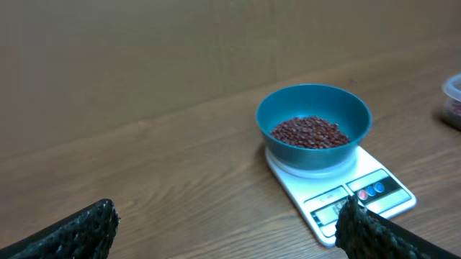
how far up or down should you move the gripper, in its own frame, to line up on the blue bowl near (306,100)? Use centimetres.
6.7 down
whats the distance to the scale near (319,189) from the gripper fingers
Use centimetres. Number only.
28.6
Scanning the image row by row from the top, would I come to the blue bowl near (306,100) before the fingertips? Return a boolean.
true
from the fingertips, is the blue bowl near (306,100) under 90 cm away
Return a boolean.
true
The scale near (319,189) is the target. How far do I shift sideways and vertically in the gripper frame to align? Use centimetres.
13.0 right; 15.7 down
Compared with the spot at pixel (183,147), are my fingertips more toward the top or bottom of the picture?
bottom
